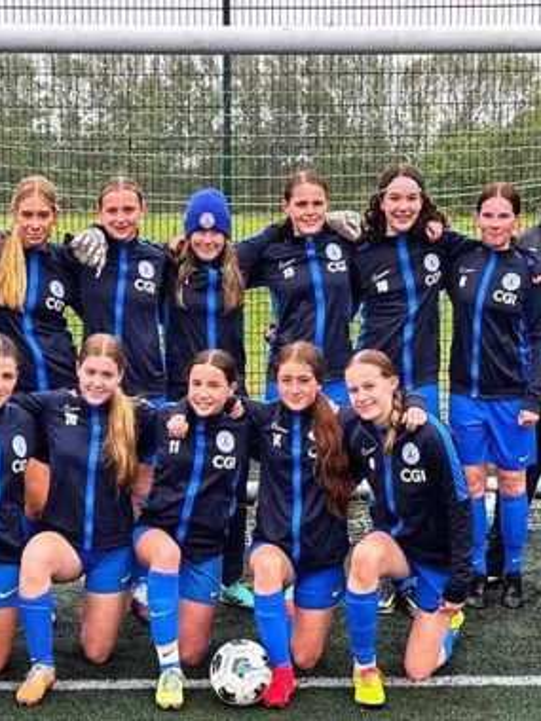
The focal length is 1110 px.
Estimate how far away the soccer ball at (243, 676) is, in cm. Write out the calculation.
Edge pixels: (240, 638), (240, 706)
Physical size ~ 23.4 cm
Apparent size = 706 - 638 = 68 px
Distance from the camera = focal length * physical size / apparent size = 1110 * 23.4 / 68 = 382.0 cm
